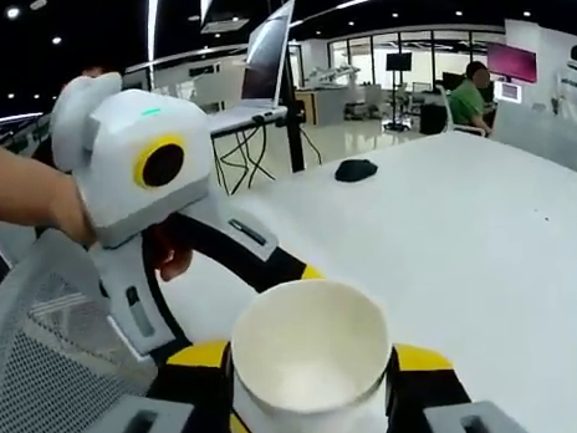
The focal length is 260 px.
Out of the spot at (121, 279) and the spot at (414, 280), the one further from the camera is the spot at (414, 280).
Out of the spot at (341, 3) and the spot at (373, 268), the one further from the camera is the spot at (341, 3).
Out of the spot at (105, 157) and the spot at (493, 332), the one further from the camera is the spot at (493, 332).
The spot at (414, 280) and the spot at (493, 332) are 11.3 centimetres apart.
